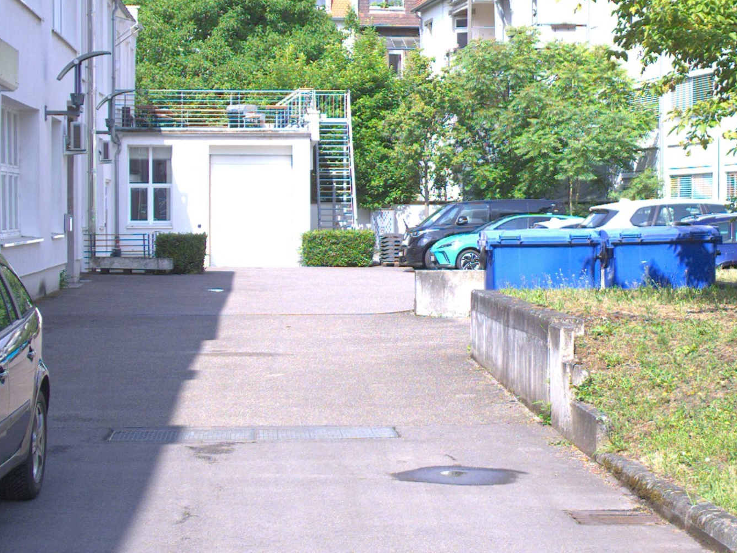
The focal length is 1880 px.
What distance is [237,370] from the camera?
61.9ft

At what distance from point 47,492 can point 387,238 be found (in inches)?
1712

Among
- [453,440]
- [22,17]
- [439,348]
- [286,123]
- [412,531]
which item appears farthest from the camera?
[286,123]

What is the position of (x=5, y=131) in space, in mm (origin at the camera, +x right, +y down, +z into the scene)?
(-4920, -1951, 25593)

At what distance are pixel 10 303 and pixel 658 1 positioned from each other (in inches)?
260

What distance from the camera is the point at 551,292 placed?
720 inches

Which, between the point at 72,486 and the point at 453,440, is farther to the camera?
the point at 453,440

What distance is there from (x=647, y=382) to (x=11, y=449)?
592 cm

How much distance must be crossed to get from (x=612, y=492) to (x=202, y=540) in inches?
118

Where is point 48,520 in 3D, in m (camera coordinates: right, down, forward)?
(-1.69, 1.28, 9.98)

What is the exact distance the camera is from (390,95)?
67.4 metres

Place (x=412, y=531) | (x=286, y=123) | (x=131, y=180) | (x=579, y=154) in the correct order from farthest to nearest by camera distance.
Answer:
1. (x=286, y=123)
2. (x=579, y=154)
3. (x=131, y=180)
4. (x=412, y=531)

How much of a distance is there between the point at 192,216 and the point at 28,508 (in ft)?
150

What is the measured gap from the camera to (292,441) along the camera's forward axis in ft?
45.4

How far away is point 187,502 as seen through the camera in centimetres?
1083

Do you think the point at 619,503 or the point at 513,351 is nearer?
the point at 619,503

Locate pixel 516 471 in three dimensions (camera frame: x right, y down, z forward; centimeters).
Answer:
(96, 126, 1220)

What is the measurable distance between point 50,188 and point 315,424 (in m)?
18.3

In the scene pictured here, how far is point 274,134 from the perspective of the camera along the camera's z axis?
5584 cm

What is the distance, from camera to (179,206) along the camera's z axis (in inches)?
2217

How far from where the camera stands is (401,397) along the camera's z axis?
16698 mm

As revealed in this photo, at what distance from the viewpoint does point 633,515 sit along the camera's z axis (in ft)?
35.3

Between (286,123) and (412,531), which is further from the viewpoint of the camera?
(286,123)
